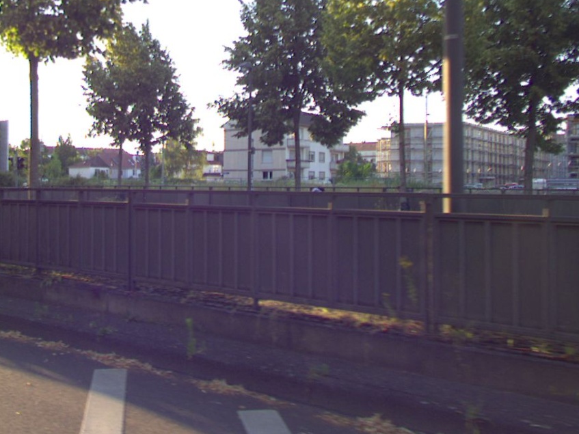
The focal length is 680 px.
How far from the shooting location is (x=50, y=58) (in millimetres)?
8588

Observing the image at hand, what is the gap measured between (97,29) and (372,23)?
34.2 feet

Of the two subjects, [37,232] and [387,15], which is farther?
[387,15]

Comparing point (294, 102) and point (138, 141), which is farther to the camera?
point (138, 141)

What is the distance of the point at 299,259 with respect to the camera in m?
5.43

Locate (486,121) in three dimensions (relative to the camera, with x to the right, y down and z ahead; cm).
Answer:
(709, -350, 2695)

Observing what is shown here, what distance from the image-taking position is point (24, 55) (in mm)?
8623

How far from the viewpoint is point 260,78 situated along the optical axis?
3146 cm

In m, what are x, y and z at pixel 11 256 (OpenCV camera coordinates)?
(-3.11, 0.46, 7.33)

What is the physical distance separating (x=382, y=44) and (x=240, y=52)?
13.3 meters

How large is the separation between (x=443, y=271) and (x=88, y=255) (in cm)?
347

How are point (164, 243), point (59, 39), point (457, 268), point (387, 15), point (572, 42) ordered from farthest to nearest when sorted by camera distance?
point (572, 42), point (387, 15), point (59, 39), point (164, 243), point (457, 268)

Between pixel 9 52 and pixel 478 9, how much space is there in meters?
10.9

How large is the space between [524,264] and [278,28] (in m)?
25.7

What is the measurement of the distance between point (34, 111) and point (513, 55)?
19.5 metres

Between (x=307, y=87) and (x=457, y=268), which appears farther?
(x=307, y=87)

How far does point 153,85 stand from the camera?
22.1 m

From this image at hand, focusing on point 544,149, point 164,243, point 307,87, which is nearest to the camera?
point 164,243

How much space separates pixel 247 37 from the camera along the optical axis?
3127cm

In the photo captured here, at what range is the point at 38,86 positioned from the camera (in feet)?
25.9

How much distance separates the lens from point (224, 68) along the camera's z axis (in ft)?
96.9

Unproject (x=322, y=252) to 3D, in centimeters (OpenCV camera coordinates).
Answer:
(23, 26, 535)

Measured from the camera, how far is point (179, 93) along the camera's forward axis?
39.5m
